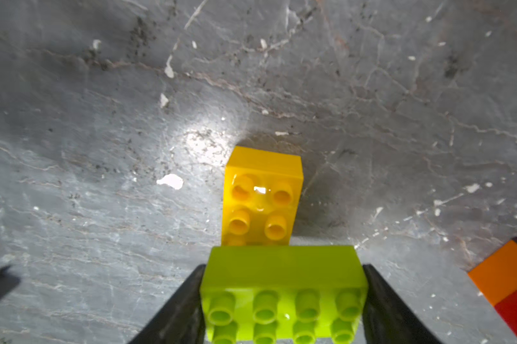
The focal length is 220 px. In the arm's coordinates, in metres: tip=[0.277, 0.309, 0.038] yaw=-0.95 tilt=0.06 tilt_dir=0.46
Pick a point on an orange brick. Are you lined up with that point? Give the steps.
Orange brick: at (509, 268)
Where the gripper would land: (289, 275)
Gap right in the image: about 0.125 m
Gap up in the image: about -0.019 m, ignoring height (the point only appears above the landing spot because of the viewpoint)
Image right, in the arm's axes = (cos(yaw), sin(yaw)) = (cos(-0.95), sin(-0.95)) = (0.582, -0.813)
Image up, in the arm's axes = (-sin(yaw), cos(yaw)) = (0.813, 0.582)
Move = gap right * image right + gap up * image up = 0.125 * (0.582, -0.813) + (-0.019) * (0.813, 0.582) = (0.057, -0.113) m
New position = tip + move = (0.277, 0.309) + (0.057, -0.113) = (0.334, 0.196) m
Length of the move = sqrt(0.057^2 + (-0.113)^2) = 0.127 m
Lined up (within 0.02 m)? 0.127 >= 0.02, so no
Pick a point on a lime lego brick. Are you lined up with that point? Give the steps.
Lime lego brick: at (275, 292)
Where the gripper would land: (289, 275)
Gap right in the image: about -0.005 m
Gap up in the image: about 0.003 m
Image right, in the arm's axes = (cos(yaw), sin(yaw)) = (cos(-0.95), sin(-0.95)) = (0.582, -0.813)
Image up, in the arm's axes = (-sin(yaw), cos(yaw)) = (0.813, 0.582)
Move = gap right * image right + gap up * image up = -0.005 * (0.582, -0.813) + 0.003 * (0.813, 0.582) = (0.000, 0.006) m
New position = tip + move = (0.277, 0.309) + (0.000, 0.006) = (0.277, 0.315) m
Length of the move = sqrt(0.000^2 + 0.006^2) = 0.006 m
Lined up (within 0.02 m)? 0.006 < 0.02, so yes
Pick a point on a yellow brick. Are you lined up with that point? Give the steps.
Yellow brick: at (263, 185)
Where the gripper would land: (289, 275)
Gap right in the image: about -0.011 m
Gap up in the image: about 0.035 m
Image right, in the arm's axes = (cos(yaw), sin(yaw)) = (cos(-0.95), sin(-0.95)) = (0.582, -0.813)
Image up, in the arm's axes = (-sin(yaw), cos(yaw)) = (0.813, 0.582)
Move = gap right * image right + gap up * image up = -0.011 * (0.582, -0.813) + 0.035 * (0.813, 0.582) = (0.022, 0.029) m
New position = tip + move = (0.277, 0.309) + (0.022, 0.029) = (0.299, 0.338) m
Length of the move = sqrt(0.022^2 + 0.029^2) = 0.036 m
Lined up (within 0.02 m)? 0.036 >= 0.02, so no
